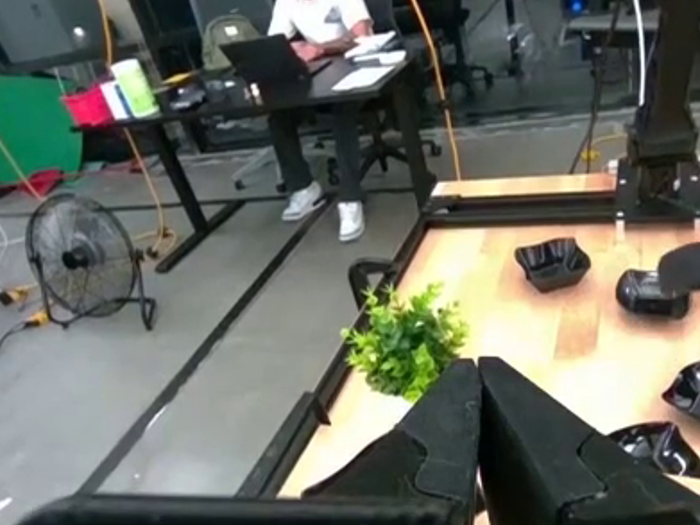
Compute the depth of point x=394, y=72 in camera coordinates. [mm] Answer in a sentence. Point x=394, y=72 is at a depth of 2070 mm.
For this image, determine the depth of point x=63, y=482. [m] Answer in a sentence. The depth of point x=63, y=482 is 1.746 m.
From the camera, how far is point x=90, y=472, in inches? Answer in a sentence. Point x=90, y=472 has a depth from the camera of 68.9 in.
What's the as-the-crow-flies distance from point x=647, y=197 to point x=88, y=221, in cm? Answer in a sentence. Taking depth into account, point x=647, y=197 and point x=88, y=221 are 223.0 cm apart.
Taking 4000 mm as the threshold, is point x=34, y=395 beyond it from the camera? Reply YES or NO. NO
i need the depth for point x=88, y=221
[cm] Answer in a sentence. The camera is separated from point x=88, y=221 by 247.7 cm.
